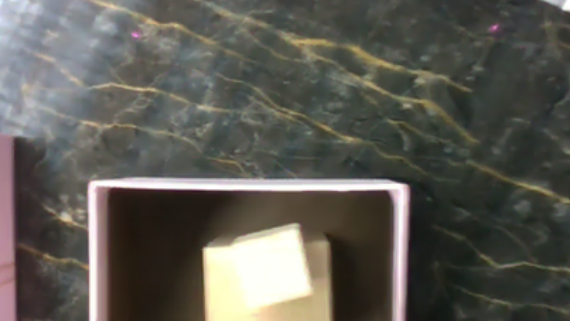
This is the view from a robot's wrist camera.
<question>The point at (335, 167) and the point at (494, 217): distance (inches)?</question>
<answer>About 3.7 inches</answer>
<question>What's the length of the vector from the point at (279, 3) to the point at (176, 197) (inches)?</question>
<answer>About 4.9 inches</answer>
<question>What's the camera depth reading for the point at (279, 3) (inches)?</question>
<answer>About 14.3 inches</answer>
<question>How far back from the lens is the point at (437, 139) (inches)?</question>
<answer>About 14.2 inches</answer>
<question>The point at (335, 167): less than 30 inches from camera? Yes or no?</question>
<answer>Yes</answer>
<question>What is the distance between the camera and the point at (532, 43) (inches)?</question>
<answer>About 14.1 inches</answer>
